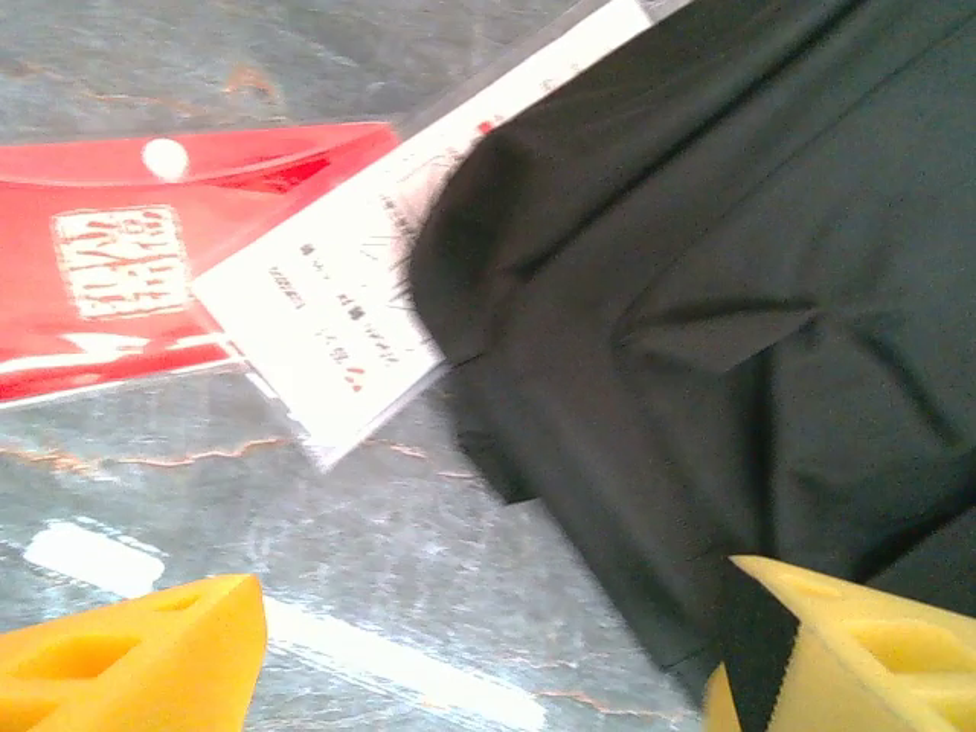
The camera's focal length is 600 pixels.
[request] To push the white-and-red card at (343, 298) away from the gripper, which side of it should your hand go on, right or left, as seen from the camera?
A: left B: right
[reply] B: right
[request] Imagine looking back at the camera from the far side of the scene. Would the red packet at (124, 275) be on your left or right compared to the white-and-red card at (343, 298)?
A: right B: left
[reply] A: right
